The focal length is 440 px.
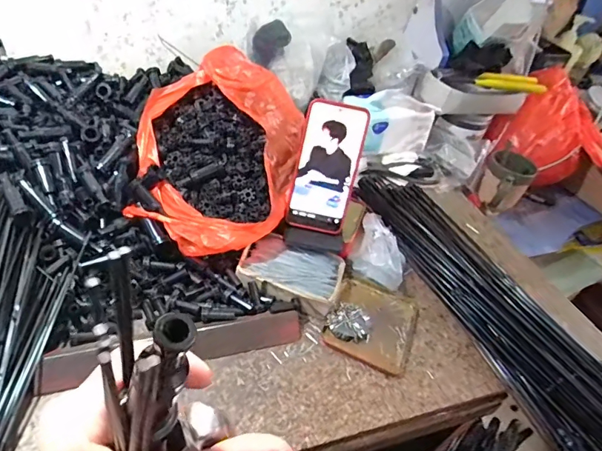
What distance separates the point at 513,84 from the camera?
0.844m

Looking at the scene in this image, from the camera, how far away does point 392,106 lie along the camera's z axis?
0.787 metres

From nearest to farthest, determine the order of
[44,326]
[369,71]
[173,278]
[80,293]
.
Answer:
[44,326], [80,293], [173,278], [369,71]

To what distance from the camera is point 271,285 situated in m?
0.549

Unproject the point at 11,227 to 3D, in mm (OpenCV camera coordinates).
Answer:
(-333, 3, 472)

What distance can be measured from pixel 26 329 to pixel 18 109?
0.365 meters

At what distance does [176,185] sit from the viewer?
1.843 feet

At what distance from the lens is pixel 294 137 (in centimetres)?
60.4

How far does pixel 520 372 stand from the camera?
0.546 m

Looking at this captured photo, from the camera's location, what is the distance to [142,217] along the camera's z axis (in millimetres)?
521

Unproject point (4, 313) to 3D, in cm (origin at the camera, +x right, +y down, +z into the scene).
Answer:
(-30.0, 9.0, 41.5)

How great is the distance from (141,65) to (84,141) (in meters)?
0.256

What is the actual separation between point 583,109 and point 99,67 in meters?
0.901

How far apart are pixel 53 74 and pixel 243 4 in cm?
34.7

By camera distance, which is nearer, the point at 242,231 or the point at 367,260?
the point at 242,231

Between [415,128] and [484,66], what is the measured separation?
0.205 meters

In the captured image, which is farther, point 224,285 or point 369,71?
point 369,71

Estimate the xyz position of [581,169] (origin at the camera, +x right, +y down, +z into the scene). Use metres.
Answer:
(0.538, -0.107, 0.916)

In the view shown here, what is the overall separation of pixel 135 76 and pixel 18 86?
0.195m

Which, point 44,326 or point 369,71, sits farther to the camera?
point 369,71

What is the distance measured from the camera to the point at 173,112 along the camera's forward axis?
60.1cm

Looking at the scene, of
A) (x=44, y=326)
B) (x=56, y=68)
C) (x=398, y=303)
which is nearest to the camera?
(x=44, y=326)

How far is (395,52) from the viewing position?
2.769 ft
